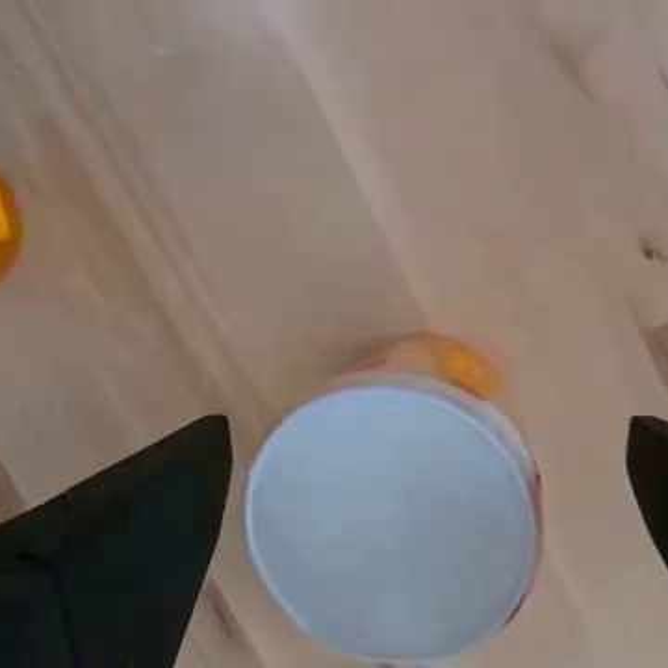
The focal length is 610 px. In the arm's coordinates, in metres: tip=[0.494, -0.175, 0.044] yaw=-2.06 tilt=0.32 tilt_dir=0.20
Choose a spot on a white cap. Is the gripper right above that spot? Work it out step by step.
White cap: at (394, 531)
Going straight down, the gripper lands at: (439, 438)
Error right in the image ≈ -0.004 m
Error up in the image ≈ -0.009 m
Image right, in the arm's axes = (cos(yaw), sin(yaw)) = (cos(-2.06), sin(-2.06)) = (-0.470, -0.883)
Image up, in the arm's axes = (-sin(yaw), cos(yaw)) = (0.883, -0.470)
Move = error right × image right + error up × image up = -0.004 × (-0.470, -0.883) + (-0.009) × (0.883, -0.470) = (-0.006, 0.008) m
New position = tip + move = (0.494, -0.175) + (-0.006, 0.008) = (0.488, -0.167) m
Length of the move = √((-0.006)² + 0.008²) = 0.010 m
Lined up (within 0.02 m)? 0.010 < 0.02, so yes
